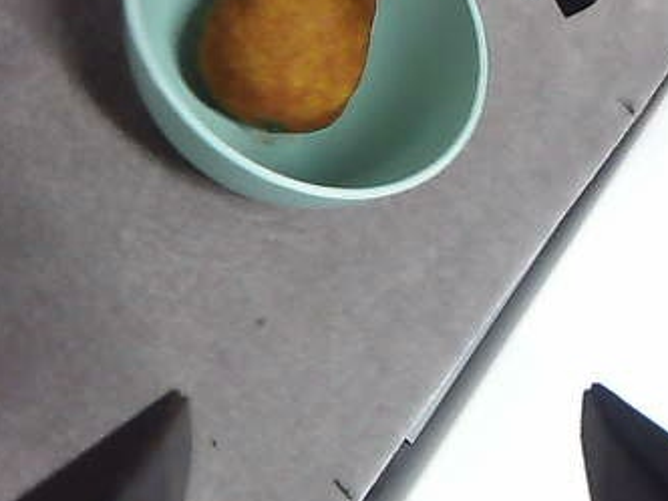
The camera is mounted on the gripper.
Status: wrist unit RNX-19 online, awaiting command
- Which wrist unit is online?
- RNX-19
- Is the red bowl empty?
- The bowl is pale green, not red, and it has an orange-brown item in it.
- Say the depth of the golden fruit seen at [288, 29]. A rough figure will do.
- 11 inches
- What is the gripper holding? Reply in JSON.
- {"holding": null}
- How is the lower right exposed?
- Very bright, washed-out white
- What is the depth value of the spot at [226, 332]? A rough figure will do.
- 12 inches
